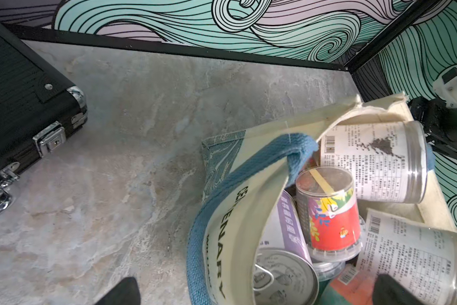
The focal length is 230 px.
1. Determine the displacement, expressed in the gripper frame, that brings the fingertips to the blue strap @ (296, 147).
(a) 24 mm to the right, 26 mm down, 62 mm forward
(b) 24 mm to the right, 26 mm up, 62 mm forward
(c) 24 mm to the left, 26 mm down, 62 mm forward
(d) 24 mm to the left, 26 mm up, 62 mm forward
(b)
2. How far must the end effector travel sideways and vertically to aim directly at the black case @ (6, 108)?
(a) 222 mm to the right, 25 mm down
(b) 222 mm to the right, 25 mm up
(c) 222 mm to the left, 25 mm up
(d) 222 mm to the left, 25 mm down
(c)
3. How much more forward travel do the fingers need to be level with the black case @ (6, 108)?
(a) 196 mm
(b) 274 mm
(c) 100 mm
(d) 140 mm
(d)
